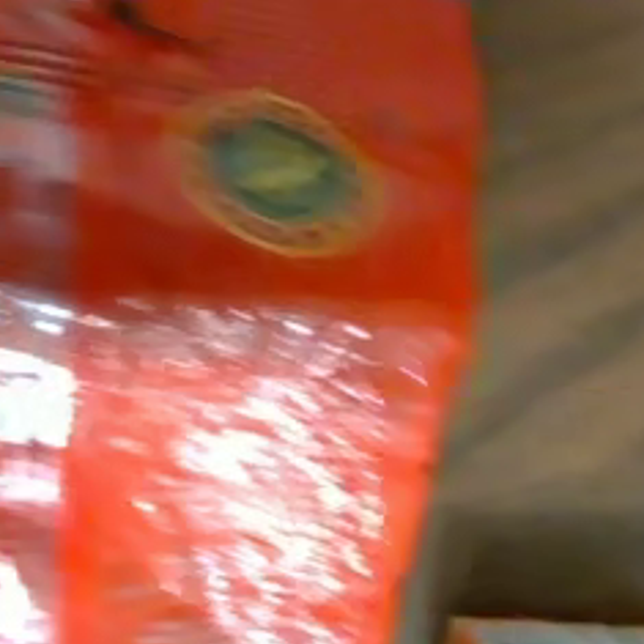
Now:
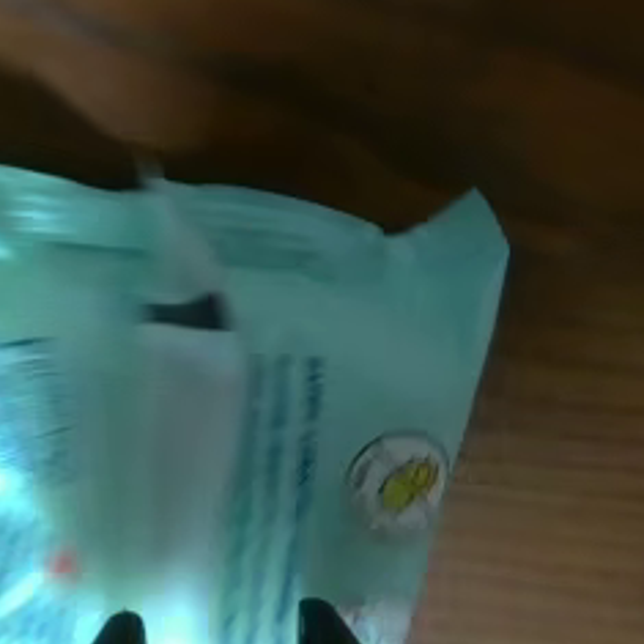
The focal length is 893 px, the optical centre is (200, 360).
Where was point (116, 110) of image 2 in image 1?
out of view
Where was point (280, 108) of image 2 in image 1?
out of view
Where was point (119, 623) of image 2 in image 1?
on the gripper
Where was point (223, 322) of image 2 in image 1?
out of view
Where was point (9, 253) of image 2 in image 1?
out of view
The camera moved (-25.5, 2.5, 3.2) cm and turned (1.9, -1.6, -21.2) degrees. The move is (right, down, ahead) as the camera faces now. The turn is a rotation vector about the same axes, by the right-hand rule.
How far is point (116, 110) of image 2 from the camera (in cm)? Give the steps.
Same point in image 1: out of view, so can't triangulate
Estimated depth ≈ 11.6 cm
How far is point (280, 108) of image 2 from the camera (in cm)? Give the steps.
Same point in image 1: out of view, so can't triangulate
Estimated depth ≈ 11.7 cm
